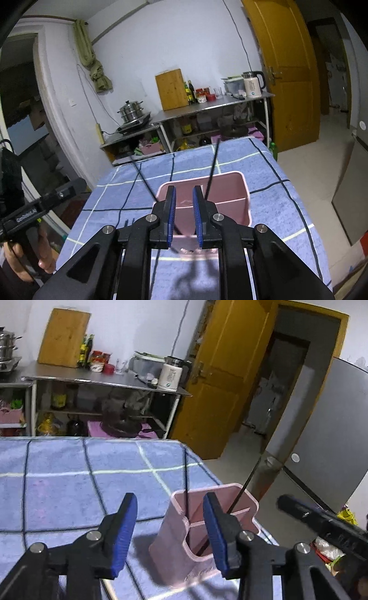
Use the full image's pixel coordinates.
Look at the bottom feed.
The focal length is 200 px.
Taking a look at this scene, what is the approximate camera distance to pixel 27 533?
0.762 feet

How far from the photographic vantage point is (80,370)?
1192mm

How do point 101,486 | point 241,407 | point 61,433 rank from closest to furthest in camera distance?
1. point 101,486
2. point 61,433
3. point 241,407

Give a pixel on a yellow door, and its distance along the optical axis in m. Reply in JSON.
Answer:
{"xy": [232, 361], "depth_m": 1.630}

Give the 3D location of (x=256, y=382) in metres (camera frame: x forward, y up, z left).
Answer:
(3.283, 1.208, -1.330)

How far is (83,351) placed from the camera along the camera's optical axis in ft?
3.920

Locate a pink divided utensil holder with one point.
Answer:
(190, 543)

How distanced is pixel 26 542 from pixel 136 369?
1.484m

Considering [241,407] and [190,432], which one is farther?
[241,407]

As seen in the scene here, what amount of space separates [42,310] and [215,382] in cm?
155.8

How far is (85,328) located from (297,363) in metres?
3.083

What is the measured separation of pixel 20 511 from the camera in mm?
257

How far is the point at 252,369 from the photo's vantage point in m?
1.833

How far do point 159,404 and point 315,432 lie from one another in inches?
51.06

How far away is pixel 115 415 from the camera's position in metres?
1.454

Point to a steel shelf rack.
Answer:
(95, 386)

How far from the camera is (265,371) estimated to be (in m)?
3.284

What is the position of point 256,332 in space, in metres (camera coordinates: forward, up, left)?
(1.575, 1.117, -0.723)

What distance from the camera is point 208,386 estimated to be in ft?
5.417

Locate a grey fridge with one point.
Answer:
[341,435]

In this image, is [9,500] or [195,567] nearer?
[195,567]

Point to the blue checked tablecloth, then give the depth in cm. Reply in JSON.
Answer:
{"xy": [43, 489], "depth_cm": 32.5}
